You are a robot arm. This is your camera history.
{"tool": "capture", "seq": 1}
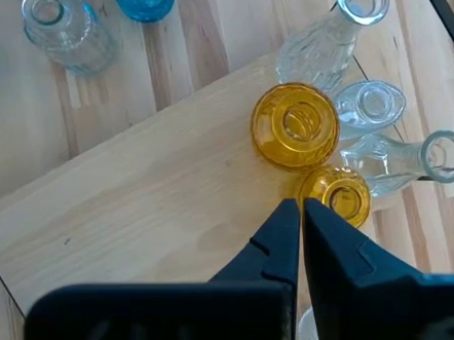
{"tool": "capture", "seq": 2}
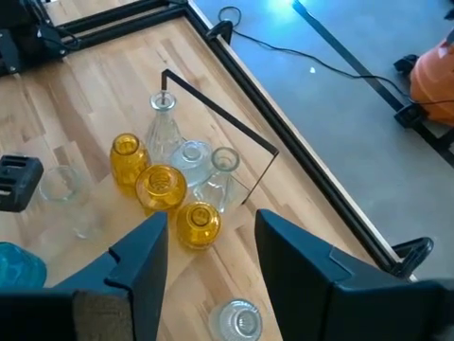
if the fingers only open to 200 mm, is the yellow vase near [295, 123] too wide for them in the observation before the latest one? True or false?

False.

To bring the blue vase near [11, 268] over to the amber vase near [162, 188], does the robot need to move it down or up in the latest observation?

Up.

